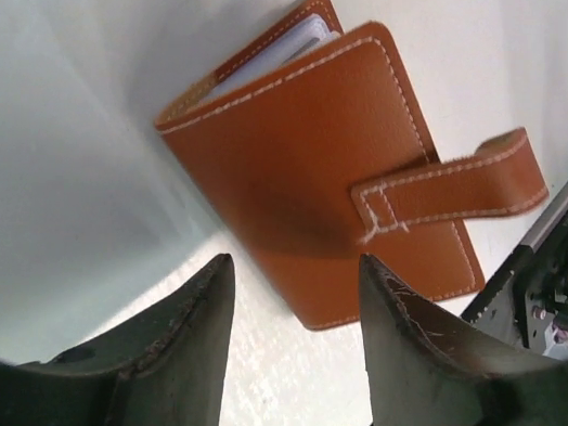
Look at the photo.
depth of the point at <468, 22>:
9 inches.
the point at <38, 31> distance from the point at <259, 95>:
2 inches.
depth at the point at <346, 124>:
5 inches.
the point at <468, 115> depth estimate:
10 inches.
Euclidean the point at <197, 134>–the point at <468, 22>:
7 inches.
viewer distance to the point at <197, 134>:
5 inches.
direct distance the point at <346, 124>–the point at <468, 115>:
6 inches.
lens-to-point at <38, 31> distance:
5 inches.
